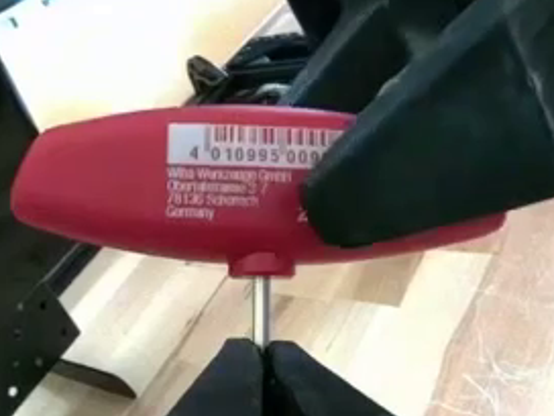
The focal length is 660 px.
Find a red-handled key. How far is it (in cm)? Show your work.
Pixel: (161, 182)
Edges: (258, 107), (258, 274)
Span in pixels = 274 − 107 = 167 px
Real span ≈ 2.6 cm
Distance = focal length × real span / span in pixels = 660 × 2.6 / 167 = 10.3 cm
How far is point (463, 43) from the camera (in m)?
0.09
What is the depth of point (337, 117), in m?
0.10
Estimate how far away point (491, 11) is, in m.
0.09
